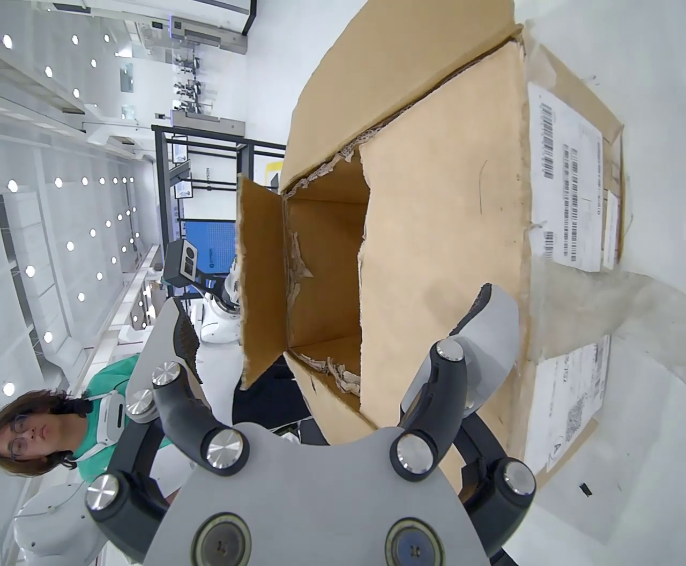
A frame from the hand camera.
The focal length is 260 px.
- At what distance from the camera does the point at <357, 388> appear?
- That's 25.0 centimetres.
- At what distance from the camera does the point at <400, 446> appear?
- That's 5.6 centimetres.
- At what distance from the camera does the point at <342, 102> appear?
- That's 21.4 centimetres.
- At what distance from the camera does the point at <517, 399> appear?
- That's 10.7 centimetres.
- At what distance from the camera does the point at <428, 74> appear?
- That's 13.1 centimetres.
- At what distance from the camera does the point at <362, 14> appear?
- That's 18.3 centimetres.
